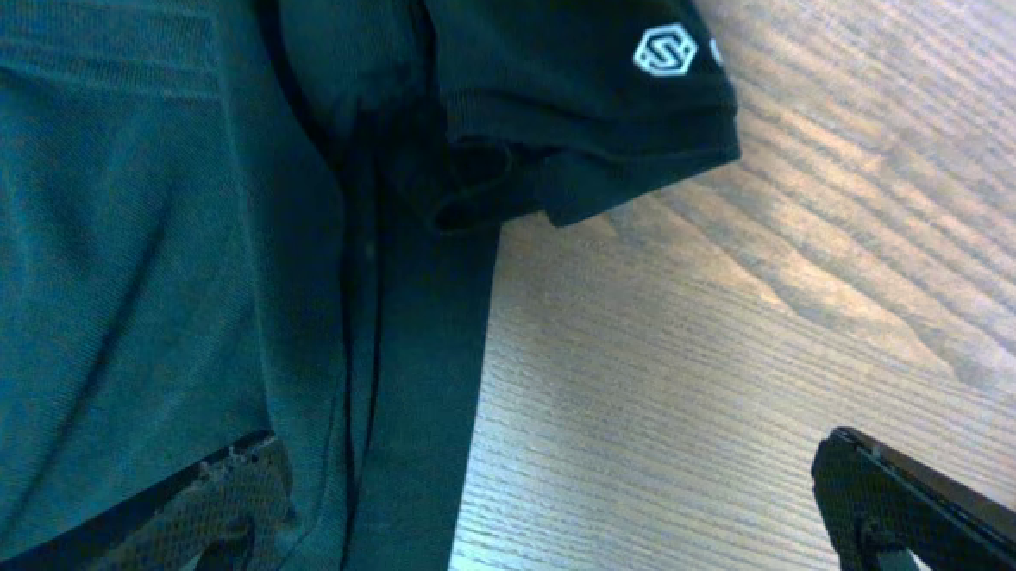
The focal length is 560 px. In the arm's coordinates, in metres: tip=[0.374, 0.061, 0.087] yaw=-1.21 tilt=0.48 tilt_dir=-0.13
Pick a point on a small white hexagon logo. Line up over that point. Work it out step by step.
Small white hexagon logo: pixel (663, 50)
Spot straight below the gripper: (484, 352)
Gap right in the image ≈ 0.053 m
Gap up in the image ≈ 0.097 m
Image right, in the arm's axes = (cos(yaw), sin(yaw)) = (cos(-1.21), sin(-1.21)) = (0.353, -0.936)
Image up, in the arm's axes = (-sin(yaw), cos(yaw)) = (0.936, 0.353)
Move = gap right · image right + gap up · image up = 0.053 · (0.353, -0.936) + 0.097 · (0.936, 0.353) = (0.110, -0.015) m
New position = tip + move = (0.374, 0.061) + (0.110, -0.015) = (0.484, 0.046) m
Distance to move = √(0.110² + (-0.015)²) = 0.111 m
Lined up before the move (within 0.02 m)? 0.111 ≥ 0.02, so no
